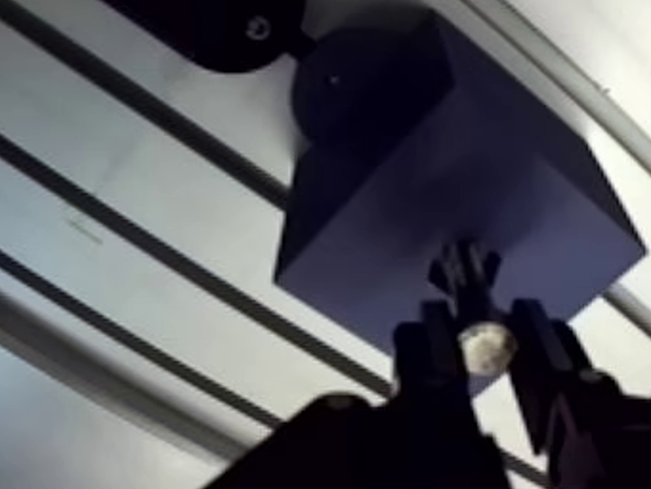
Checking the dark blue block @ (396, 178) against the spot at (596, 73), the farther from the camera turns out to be the spot at (596, 73).
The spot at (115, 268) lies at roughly 28.7 cm from the camera.
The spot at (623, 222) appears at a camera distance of 18.8 cm.
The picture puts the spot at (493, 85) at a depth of 20.0 cm.
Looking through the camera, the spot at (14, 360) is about 30.3 cm away.
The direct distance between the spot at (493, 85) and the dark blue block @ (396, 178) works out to 4.6 cm.
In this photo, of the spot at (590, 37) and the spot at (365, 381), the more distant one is the spot at (365, 381).
